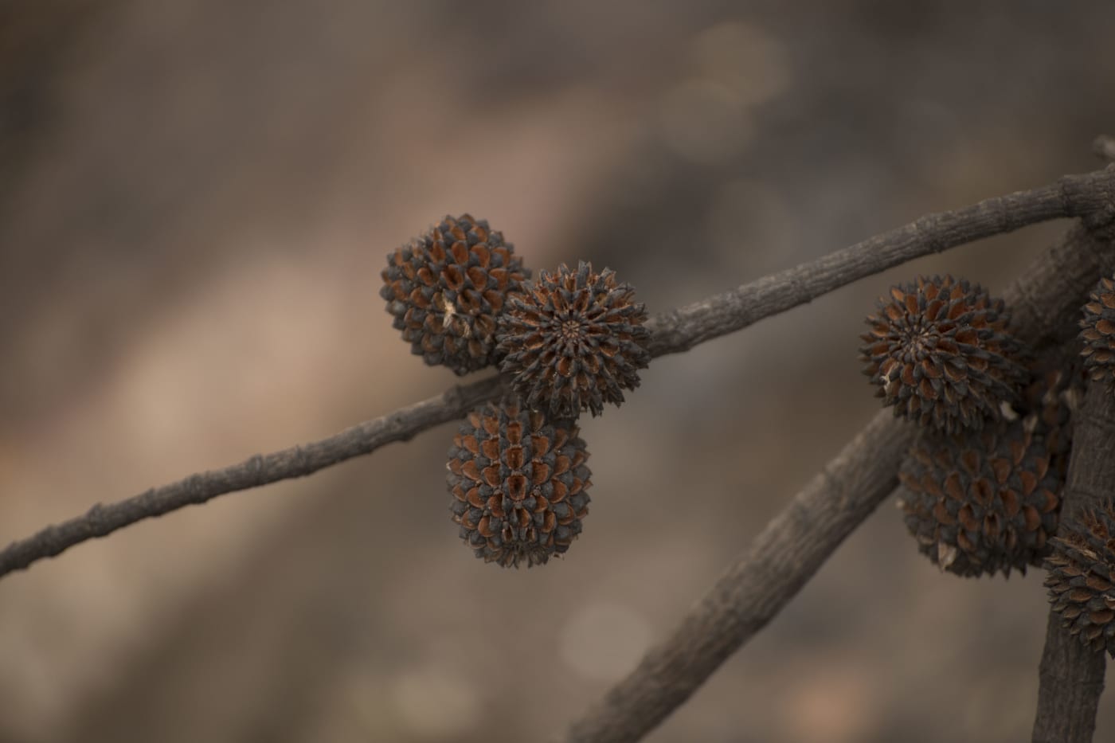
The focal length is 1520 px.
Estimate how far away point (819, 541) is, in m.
0.276
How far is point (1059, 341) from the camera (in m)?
0.248
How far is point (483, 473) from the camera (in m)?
0.218
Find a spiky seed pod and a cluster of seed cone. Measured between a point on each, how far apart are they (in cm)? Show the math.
Spiky seed pod: at (518, 484), depth ≈ 21.7 cm
Cluster of seed cone: at (534, 361), depth ≈ 21.5 cm
Difference across the image ≈ 1.8 cm
Depth difference = 21.7 − 21.5 = 0.2 cm
Distance = √(difference across the image² + depth difference²) = √(1.8² + 0.2²) = 1.8 cm
